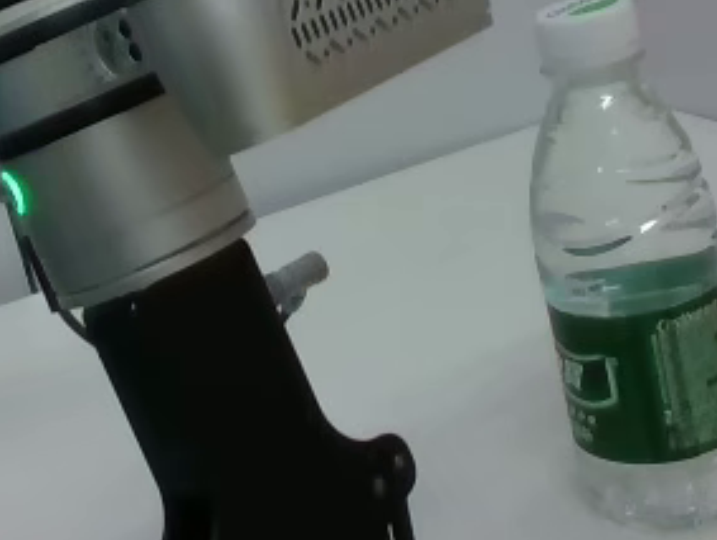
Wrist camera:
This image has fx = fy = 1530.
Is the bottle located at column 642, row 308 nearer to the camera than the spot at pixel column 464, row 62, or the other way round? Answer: The bottle located at column 642, row 308 is nearer the lens.
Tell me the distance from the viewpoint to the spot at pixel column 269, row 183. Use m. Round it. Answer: Looks like 0.97 m.
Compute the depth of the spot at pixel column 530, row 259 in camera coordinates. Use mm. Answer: Around 800 mm.
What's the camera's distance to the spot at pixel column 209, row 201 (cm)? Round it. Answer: The depth is 38 cm.
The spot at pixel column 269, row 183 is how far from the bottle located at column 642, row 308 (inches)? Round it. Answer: About 19 in apart.
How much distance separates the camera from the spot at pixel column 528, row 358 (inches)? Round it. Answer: About 27 in.
